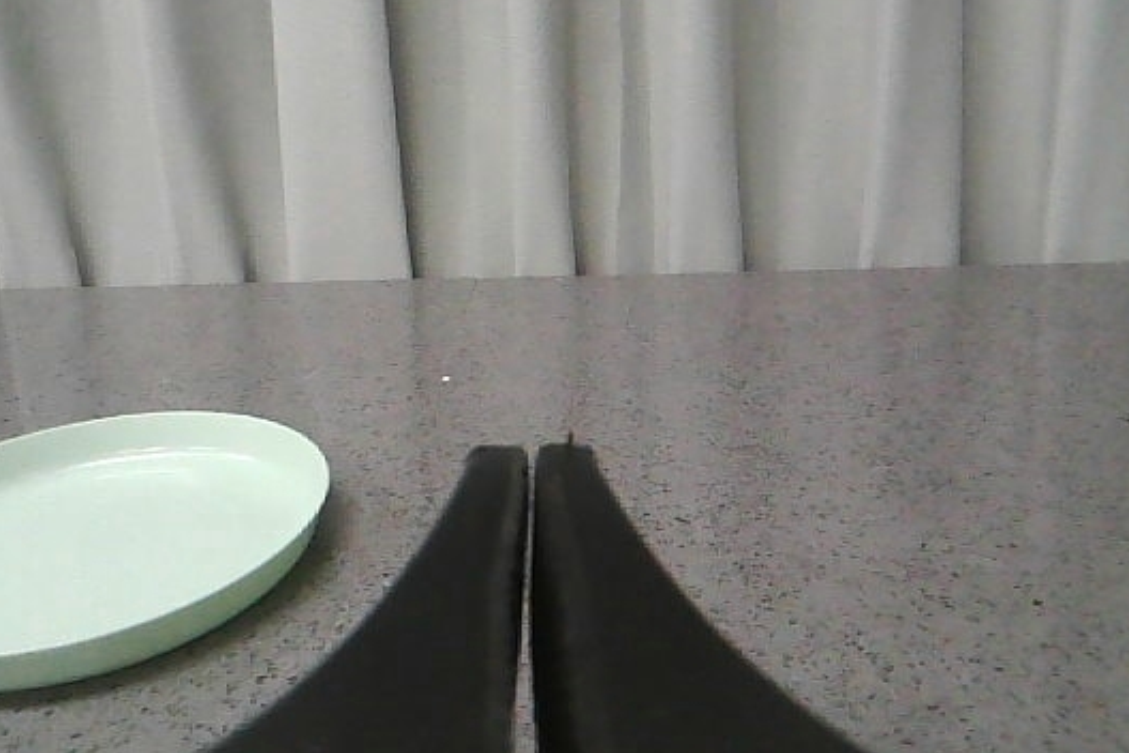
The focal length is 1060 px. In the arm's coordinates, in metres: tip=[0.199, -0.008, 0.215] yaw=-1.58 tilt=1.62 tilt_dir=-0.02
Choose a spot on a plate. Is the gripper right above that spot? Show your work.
Plate: pixel (56, 557)
Where the gripper would land: (537, 733)
Gap right in the picture ≈ -0.175 m
Gap up in the picture ≈ 0.237 m
Picture right, in the arm's axes = (cos(yaw), sin(yaw)) = (cos(-1.58), sin(-1.58)) = (-0.009, -1.000)
Picture up, in the arm's axes = (-sin(yaw), cos(yaw)) = (1.000, -0.009)
Move = gap right * picture right + gap up * picture up = -0.175 * (-0.009, -1.000) + 0.237 * (1.000, -0.009) = (0.239, 0.173) m
New position = tip + move = (0.199, -0.008) + (0.239, 0.173) = (0.438, 0.165) m
Length of the move = sqrt(0.239^2 + 0.173^2) = 0.295 m
Lined up (within 0.02 m)? 0.295 >= 0.02, so no
